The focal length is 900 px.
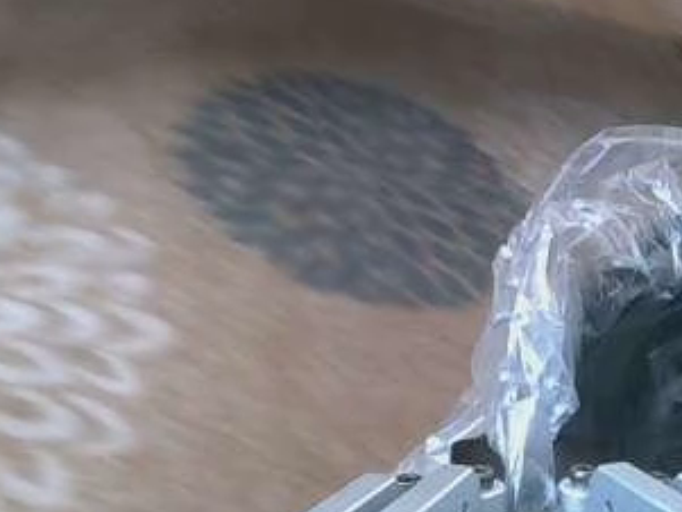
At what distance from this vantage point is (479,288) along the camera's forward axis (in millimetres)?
828

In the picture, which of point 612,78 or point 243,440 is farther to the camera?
point 612,78

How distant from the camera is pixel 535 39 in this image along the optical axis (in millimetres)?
1288

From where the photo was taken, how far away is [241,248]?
2.551ft

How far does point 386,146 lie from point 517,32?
0.447 m

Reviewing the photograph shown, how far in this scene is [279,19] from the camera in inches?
43.19

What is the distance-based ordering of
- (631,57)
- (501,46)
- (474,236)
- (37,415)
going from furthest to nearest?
(631,57) > (501,46) > (474,236) > (37,415)

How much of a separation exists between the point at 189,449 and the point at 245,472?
40 mm

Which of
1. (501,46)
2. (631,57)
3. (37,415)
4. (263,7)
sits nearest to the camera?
(37,415)

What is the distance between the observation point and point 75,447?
595 millimetres

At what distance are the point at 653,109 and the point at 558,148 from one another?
0.259 metres

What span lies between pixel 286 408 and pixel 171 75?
1.391ft

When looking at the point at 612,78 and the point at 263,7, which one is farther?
the point at 612,78

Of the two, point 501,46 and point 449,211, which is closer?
point 449,211

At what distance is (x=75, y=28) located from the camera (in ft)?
3.126

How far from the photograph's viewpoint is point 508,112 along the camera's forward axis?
1.096 meters

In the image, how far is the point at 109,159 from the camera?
81.2 centimetres

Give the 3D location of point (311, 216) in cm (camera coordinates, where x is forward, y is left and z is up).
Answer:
(83.6, 2.5, 3.7)

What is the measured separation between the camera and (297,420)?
0.657 metres

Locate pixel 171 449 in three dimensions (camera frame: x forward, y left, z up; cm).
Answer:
(61.1, 11.0, -12.8)

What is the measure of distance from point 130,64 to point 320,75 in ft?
0.686

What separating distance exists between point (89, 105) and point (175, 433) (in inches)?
14.70

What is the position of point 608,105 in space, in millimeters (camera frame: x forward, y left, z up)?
(1200, -371, 210)
